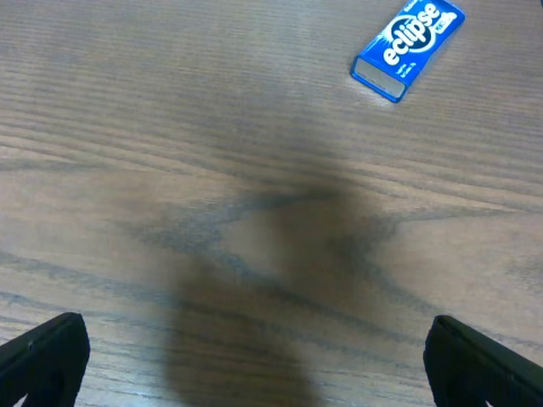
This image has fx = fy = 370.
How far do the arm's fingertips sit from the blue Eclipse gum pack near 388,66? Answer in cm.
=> 19.6
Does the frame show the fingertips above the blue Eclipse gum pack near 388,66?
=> no
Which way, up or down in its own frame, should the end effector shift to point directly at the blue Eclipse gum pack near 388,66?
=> up
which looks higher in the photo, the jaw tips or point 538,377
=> the jaw tips
